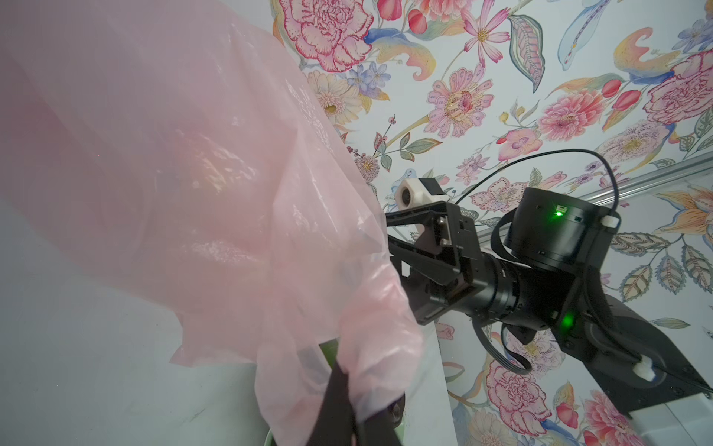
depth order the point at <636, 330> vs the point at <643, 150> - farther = point at <643, 150>
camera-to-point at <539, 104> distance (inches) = 21.0
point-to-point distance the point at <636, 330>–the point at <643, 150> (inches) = 27.3
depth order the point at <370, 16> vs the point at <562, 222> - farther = point at <370, 16>
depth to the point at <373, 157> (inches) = 24.8
